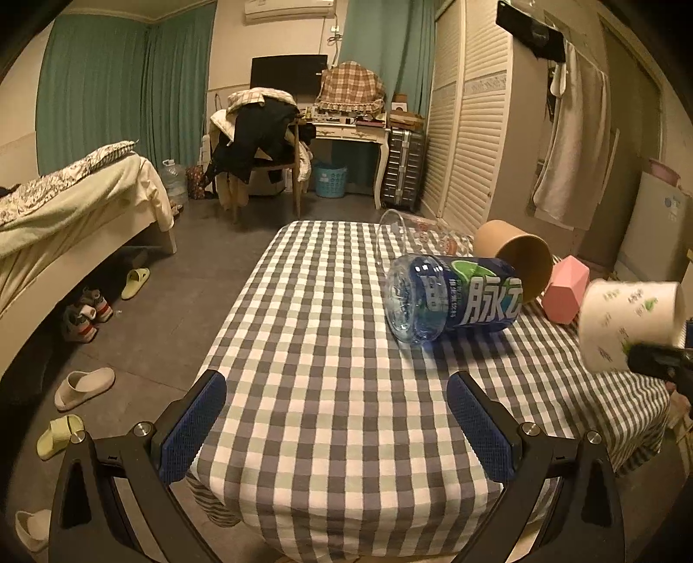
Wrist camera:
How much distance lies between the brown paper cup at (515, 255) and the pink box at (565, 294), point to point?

Roughly 0.084 m.

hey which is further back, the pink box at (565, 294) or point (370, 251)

Farther: point (370, 251)

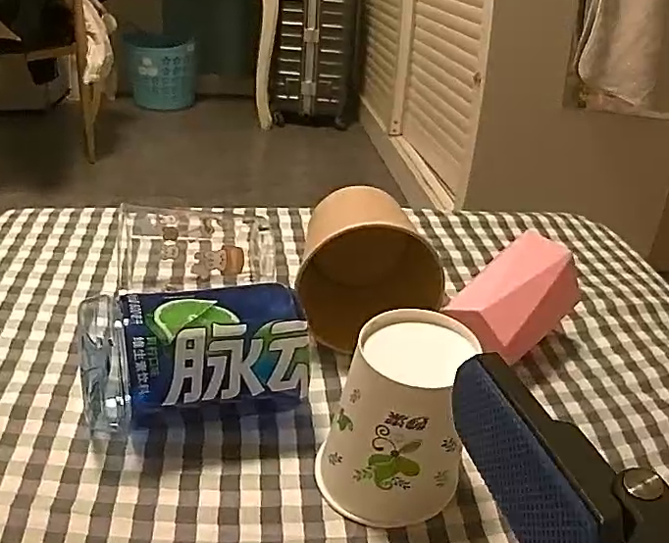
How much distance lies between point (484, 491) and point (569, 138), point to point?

Roughly 1.156 m.

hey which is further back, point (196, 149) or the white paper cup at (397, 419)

Farther: point (196, 149)

